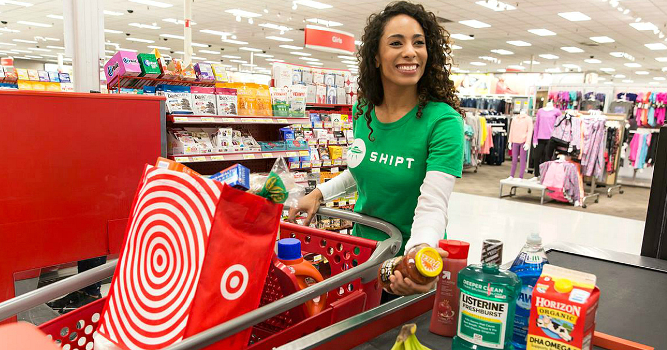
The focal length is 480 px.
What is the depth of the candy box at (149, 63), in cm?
352.5
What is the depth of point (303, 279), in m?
1.340
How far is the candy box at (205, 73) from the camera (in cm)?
405.5
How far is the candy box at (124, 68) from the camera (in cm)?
342.0
